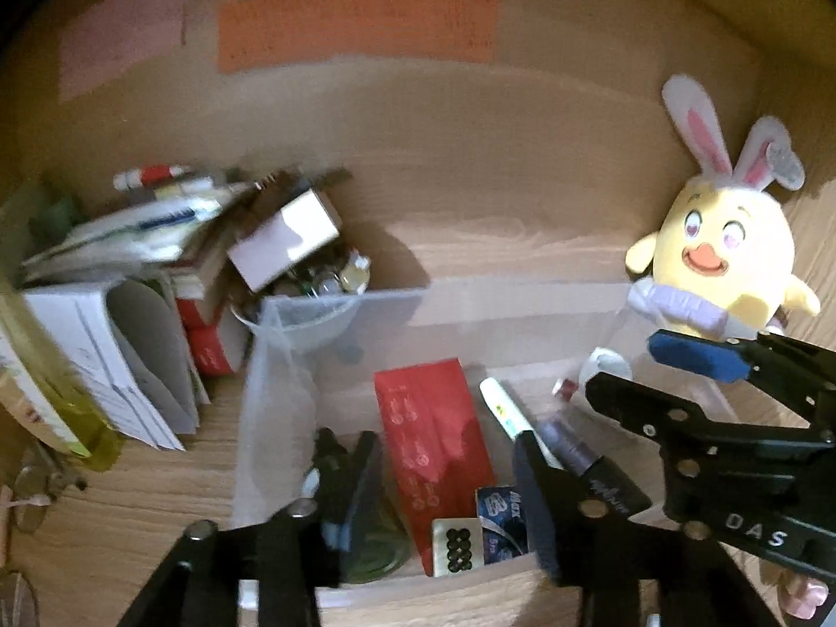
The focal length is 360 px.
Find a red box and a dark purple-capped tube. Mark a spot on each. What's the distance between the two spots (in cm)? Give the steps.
Red box: pixel (431, 428), depth ≈ 19.8 cm
Dark purple-capped tube: pixel (594, 474), depth ≈ 18.3 cm
Difference across the image ≈ 9.7 cm
Depth difference = 19.8 - 18.3 = 1.5 cm
Distance = sqrt(difference across the image^2 + depth difference^2) = sqrt(9.7^2 + 1.5^2) = 9.8 cm
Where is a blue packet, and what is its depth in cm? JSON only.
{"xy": [500, 521], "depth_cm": 16.9}
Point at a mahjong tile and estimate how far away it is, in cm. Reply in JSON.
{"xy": [458, 546], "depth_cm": 15.2}
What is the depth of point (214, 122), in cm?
18.1
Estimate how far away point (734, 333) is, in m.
0.217
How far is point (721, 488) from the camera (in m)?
0.069
